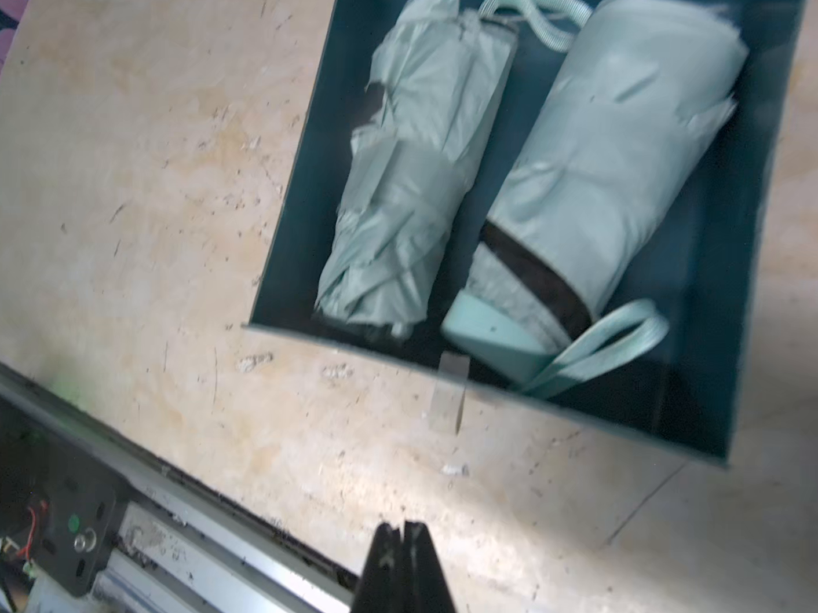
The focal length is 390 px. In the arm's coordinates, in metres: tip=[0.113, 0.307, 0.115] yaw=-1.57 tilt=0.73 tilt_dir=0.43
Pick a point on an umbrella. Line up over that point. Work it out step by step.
Umbrella: pixel (444, 54)
Where the gripper would land: (464, 474)
Gap right in the picture ≈ 0.007 m (measured parallel to the ground, though from here the point appears left of the landing spot)
Gap up in the picture ≈ 0.168 m
Picture right, in the arm's axes = (cos(yaw), sin(yaw)) = (cos(-1.57), sin(-1.57)) = (0.001, -1.000)
Picture up, in the arm's axes = (-sin(yaw), cos(yaw)) = (1.000, 0.001)
Move = gap right * picture right + gap up * picture up = 0.007 * (0.001, -1.000) + 0.168 * (1.000, 0.001) = (0.168, -0.007) m
Target = tip + move = (0.113, 0.307) + (0.168, -0.007) = (0.281, 0.300) m
Distance to move = sqrt(0.168^2 + (-0.007)^2) = 0.168 m
Lined up to begin with (within 0.02 m)? 0.168 >= 0.02, so no
